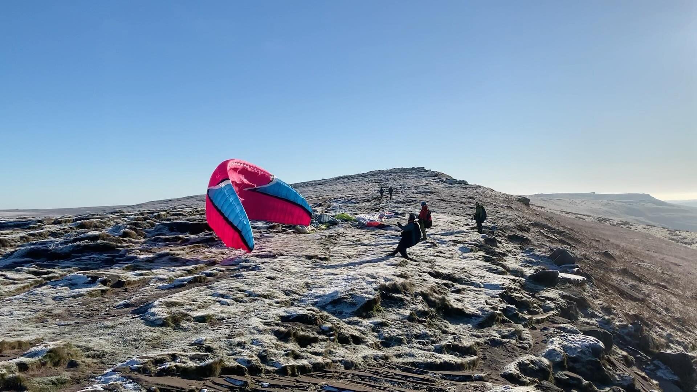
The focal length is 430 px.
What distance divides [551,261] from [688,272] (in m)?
10.6

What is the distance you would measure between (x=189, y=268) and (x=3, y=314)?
389 centimetres

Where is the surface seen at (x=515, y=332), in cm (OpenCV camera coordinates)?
(337, 275, 873)

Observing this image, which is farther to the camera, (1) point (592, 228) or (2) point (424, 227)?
(1) point (592, 228)

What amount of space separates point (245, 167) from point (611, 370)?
12.6m

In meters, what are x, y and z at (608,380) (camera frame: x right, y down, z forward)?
(4.76, 3.38, 7.91)

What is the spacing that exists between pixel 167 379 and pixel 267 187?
10962mm

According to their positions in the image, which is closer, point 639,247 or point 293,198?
point 293,198

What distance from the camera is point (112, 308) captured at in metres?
8.13

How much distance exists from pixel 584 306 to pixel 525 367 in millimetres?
4805

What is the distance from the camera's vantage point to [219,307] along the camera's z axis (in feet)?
26.6

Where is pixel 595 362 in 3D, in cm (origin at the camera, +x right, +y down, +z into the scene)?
(463, 312, 811)

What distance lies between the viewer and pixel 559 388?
704 cm

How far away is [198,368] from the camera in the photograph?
581 centimetres

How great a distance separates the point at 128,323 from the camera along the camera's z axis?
7199 millimetres

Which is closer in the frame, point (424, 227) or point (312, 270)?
point (312, 270)

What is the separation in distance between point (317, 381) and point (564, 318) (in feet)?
22.6

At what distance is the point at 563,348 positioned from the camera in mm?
8367

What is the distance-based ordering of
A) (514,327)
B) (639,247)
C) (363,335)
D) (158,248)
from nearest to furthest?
(363,335), (514,327), (158,248), (639,247)

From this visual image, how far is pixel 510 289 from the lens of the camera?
10969 mm

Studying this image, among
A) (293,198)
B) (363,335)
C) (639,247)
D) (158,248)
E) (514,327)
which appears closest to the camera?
(363,335)

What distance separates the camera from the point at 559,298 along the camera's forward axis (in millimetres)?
11141

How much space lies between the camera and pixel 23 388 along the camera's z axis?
199 inches
